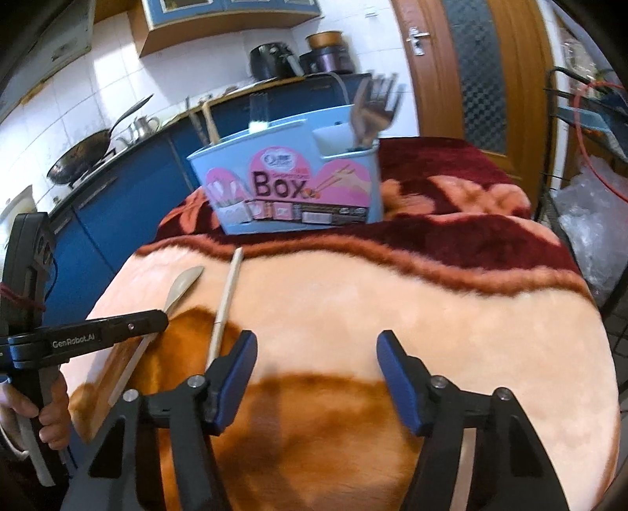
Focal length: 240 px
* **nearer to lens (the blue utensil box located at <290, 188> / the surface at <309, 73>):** The blue utensil box located at <290, 188>.
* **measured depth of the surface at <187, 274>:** 22.8 cm.
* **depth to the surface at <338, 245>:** 20.1 cm.
